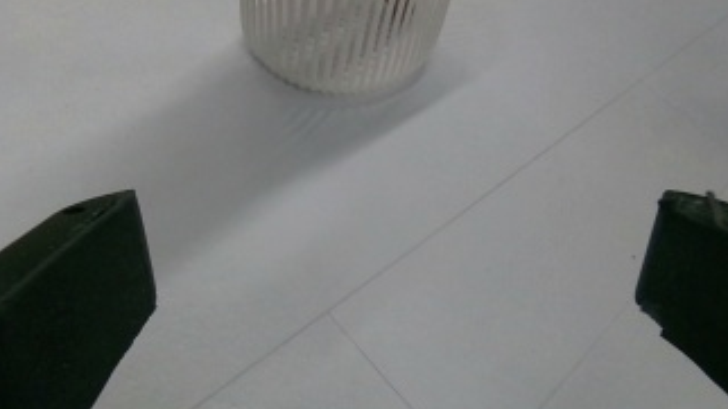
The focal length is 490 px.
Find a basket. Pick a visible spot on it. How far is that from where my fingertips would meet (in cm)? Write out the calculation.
Where the fingertips would meet: pixel (385, 232), depth ~ 10.8 cm
Basket: pixel (344, 35), depth ~ 24.7 cm
Forward = object depth - fingertip depth = 24.7 - 10.8 = 13.9 cm
Right of the fingertips ~ -1.5 cm
Down from the fingertips ~ -10.6 cm
Total distance = sqrt(forward**2 + right**2 + down**2) = sqrt(13.9**2 + (-1.5)**2 + (-10.6)**2) = 17.5 cm
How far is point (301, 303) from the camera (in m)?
0.217
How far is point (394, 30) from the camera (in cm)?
25.6
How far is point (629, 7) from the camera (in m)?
0.416
